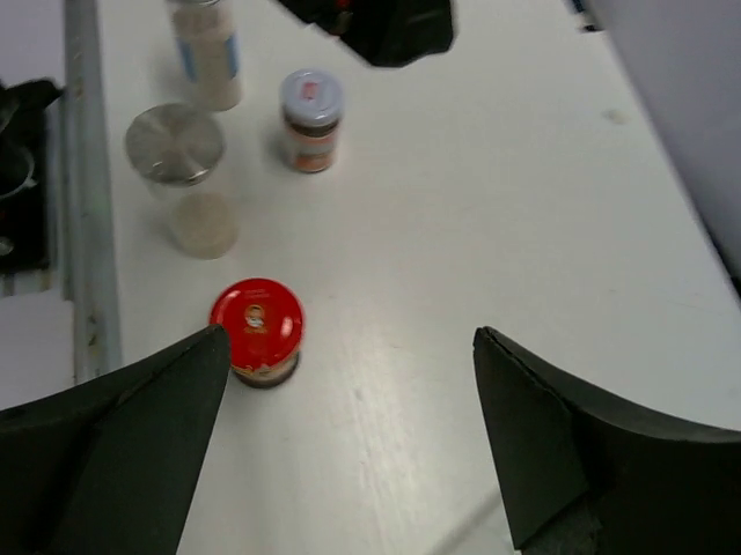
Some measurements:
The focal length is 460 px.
the shaker at pixel <174, 139> approach depth from the jaw tips - 209 millimeters
the shaker at pixel <174, 139> offset from gripper (L/R) - 140 millimeters left
